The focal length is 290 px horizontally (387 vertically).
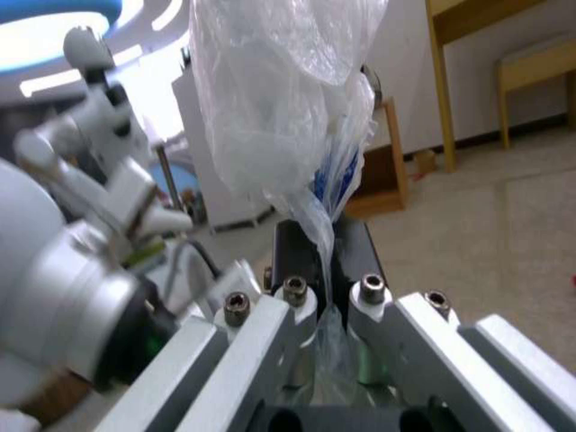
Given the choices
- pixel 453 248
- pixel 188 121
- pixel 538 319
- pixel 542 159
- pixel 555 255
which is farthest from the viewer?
pixel 188 121

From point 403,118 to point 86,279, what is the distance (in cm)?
235.4

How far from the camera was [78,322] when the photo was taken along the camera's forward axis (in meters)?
0.20

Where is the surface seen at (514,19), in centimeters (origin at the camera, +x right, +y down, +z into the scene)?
(137.1, -90.1, 178.5)

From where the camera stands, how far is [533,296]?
76.5 centimetres

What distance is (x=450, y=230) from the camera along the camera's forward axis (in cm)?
120.7

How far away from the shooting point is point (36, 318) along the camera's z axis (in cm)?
19.4

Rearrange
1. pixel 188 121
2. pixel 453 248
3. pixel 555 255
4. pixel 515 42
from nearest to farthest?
pixel 555 255
pixel 453 248
pixel 515 42
pixel 188 121

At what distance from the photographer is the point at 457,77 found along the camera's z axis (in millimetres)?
2006

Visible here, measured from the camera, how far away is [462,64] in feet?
6.47

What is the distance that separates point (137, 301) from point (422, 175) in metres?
1.97

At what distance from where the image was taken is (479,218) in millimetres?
1193

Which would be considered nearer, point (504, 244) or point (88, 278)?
point (88, 278)

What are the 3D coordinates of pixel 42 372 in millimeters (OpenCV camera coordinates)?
(-174, 83, 203)

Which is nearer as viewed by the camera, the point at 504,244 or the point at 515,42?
the point at 504,244

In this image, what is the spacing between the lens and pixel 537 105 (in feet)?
5.94

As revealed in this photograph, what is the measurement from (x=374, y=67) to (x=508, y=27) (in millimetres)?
832

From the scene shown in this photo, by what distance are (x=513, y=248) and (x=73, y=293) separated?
1.17 metres

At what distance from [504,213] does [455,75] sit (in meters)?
1.15

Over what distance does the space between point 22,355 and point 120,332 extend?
0.06 m

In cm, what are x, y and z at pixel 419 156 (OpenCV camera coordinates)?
(87.4, -30.2, 196.8)

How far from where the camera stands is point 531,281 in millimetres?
810

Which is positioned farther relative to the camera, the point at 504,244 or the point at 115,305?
the point at 504,244
